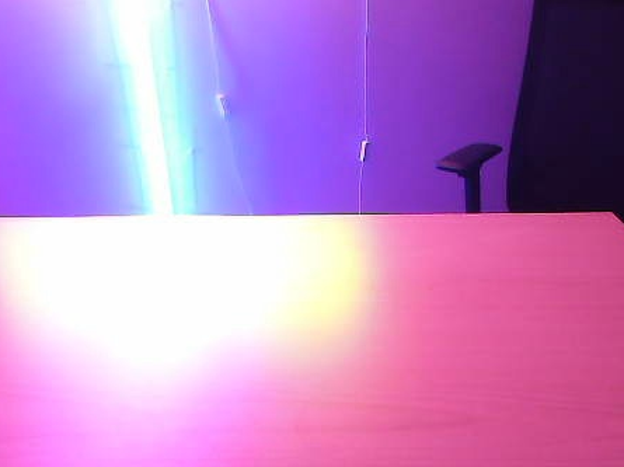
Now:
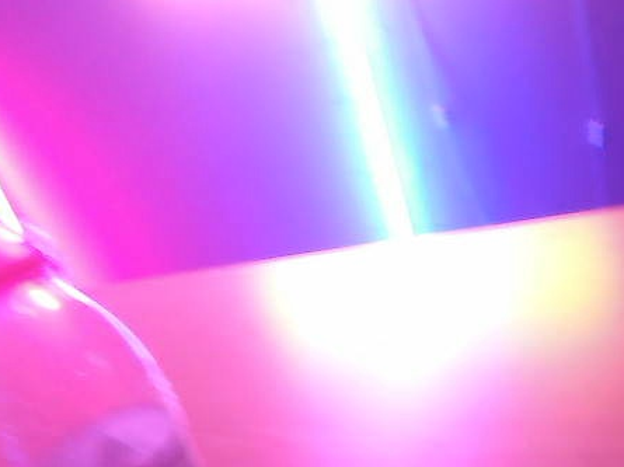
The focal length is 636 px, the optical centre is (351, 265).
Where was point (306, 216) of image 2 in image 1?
[59, 185]
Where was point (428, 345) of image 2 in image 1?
[173, 322]
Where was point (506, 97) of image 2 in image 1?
[287, 100]
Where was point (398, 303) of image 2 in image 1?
[148, 279]
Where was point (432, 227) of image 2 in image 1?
[200, 217]
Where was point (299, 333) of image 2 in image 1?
[27, 300]
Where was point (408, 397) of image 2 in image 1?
[143, 372]
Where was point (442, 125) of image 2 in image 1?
[221, 114]
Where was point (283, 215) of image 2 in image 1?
[32, 179]
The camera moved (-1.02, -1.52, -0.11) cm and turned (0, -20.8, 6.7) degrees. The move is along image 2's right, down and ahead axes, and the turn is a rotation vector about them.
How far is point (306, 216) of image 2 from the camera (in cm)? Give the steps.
In image 1: (59, 185)
Lens distortion: small
With the camera's turn undone = (59, 185) rotated by (0, 20.8, -6.7) degrees = (301, 211)
Shift in x = 301 − 306 = -5 px, too small to triangulate
Estimated depth ≈ 208.1 cm
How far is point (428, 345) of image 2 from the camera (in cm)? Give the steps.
In image 1: (173, 322)
Lens distortion: small
With the camera's turn undone = (173, 322) rotated by (0, 20.8, -6.7) degrees = (416, 327)
Shift in y = 327 − 345 = -18 px
Pixels from centre = 327 − 265 = 62 px
Depth = (focal length × move down − pixels from centre × move ahead) / shift = (636 × (-1.52) − 62 × (-0.11)) / (-18) = (-966.72 − (-6.82)) / (-18) = -959.9 / (-18) = 53.3 cm
